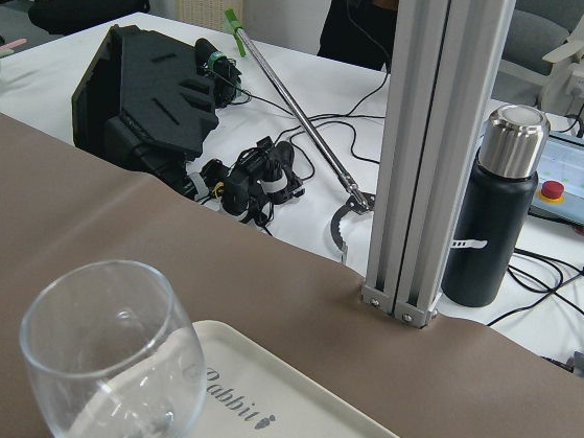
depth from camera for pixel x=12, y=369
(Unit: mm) Maybe 419 millimetres.
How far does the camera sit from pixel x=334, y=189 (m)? Its depth is about 0.777 metres.
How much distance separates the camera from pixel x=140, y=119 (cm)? It's roughly 69.1 centimetres from the lens.
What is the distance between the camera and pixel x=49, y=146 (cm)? Somewhere near 69.5 centimetres.
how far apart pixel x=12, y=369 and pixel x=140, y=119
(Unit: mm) My estimate is 383 millimetres.
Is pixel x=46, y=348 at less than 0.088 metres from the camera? No.
